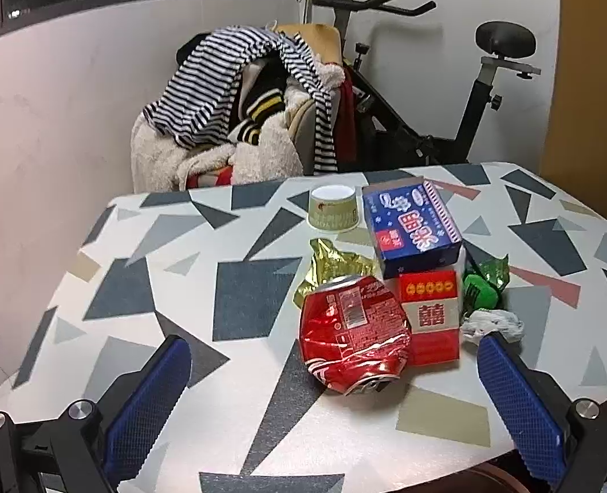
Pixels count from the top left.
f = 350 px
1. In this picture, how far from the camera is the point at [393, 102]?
~145.5 cm
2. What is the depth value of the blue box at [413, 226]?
~33.0 cm
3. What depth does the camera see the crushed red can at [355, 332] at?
~30.8 cm
